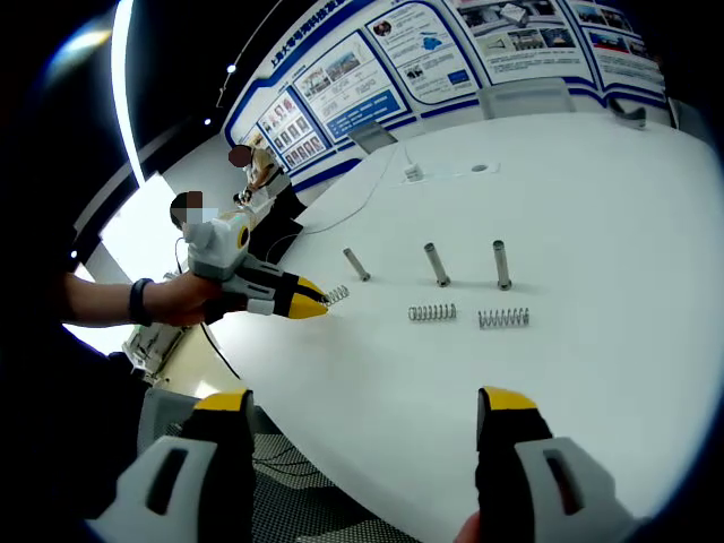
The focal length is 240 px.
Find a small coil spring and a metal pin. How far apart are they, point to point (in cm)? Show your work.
Small coil spring: pixel (441, 311), depth ≈ 24.3 cm
Metal pin: pixel (444, 279), depth ≈ 27.1 cm
Difference in the image plane ≈ 3.6 cm
Depth difference = 27.1 - 24.3 = 2.8 cm
Distance = √(difference in the image plane² + depth difference²) = √(3.6² + 2.8²) = 4.6 cm
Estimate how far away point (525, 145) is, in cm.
43.2
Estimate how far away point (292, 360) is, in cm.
31.4
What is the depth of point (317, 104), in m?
2.240
